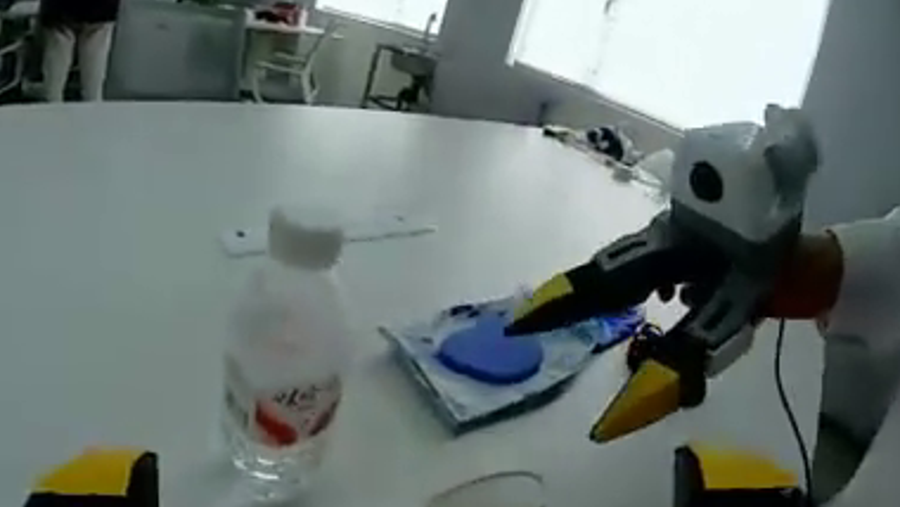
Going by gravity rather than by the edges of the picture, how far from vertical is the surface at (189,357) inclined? 90 degrees.
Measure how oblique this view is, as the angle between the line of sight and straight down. 65 degrees.
